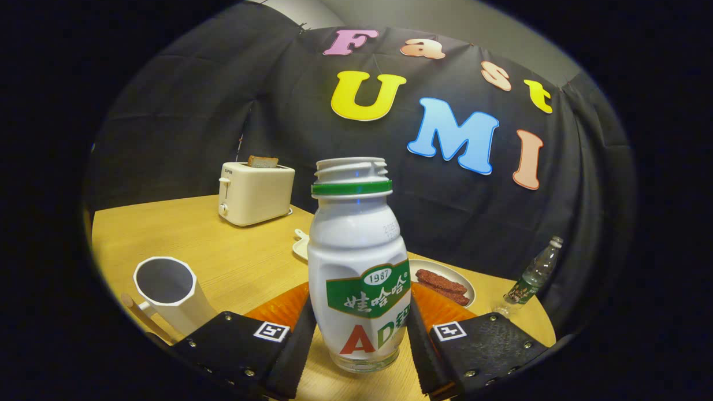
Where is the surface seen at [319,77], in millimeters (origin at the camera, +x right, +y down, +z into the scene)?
(-218, -812, 855)

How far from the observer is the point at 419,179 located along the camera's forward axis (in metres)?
0.752

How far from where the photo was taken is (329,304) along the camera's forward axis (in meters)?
0.082

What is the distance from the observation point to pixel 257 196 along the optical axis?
50.0 centimetres

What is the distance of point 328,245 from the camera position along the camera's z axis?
8.3 centimetres

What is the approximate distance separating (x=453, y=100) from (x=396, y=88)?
0.273 meters

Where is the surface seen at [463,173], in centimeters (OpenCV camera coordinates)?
(43.4, -13.1, 68.3)

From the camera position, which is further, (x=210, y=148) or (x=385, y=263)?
(x=210, y=148)

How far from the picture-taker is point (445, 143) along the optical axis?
2.274 ft

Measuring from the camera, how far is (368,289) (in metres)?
0.078

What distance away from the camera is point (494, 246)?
65.5cm

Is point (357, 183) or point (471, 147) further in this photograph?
point (471, 147)

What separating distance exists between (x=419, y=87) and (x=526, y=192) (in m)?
0.728

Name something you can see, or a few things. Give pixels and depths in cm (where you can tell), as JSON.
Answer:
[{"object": "orange coaster", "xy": [283, 307], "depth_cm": 9.0}, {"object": "white cup", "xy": [168, 289]}, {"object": "wooden table", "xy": [231, 263], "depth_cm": 30.6}]

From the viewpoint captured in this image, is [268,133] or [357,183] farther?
[268,133]

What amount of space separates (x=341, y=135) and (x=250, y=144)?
66.1cm

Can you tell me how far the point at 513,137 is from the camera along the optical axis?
571 mm

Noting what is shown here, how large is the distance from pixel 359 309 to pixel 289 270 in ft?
1.057
